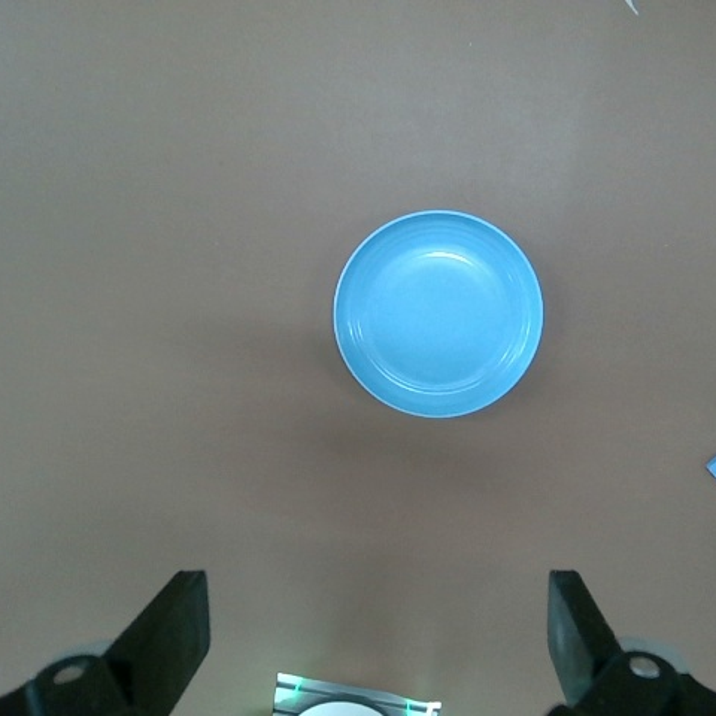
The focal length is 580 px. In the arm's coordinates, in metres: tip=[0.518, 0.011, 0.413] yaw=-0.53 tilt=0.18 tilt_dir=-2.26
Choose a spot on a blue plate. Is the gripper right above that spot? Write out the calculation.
Blue plate: pixel (439, 309)
Spot straight below the gripper: (417, 315)
Gap right in the picture ≈ 0.021 m
Gap up in the picture ≈ 0.006 m
Picture right, in the arm's axes = (cos(yaw), sin(yaw)) = (cos(-0.53), sin(-0.53)) = (0.863, -0.506)
Picture up, in the arm's axes = (-sin(yaw), cos(yaw)) = (0.506, 0.863)
Move = gap right · picture right + gap up · picture up = 0.021 · (0.863, -0.506) + 0.006 · (0.506, 0.863) = (0.021, -0.005) m
Target = tip + move = (0.518, 0.011) + (0.021, -0.005) = (0.539, 0.006) m
Distance to move = √(0.021² + (-0.005)²) = 0.022 m
Lined up (within 0.02 m)? 0.022 ≥ 0.02, so no
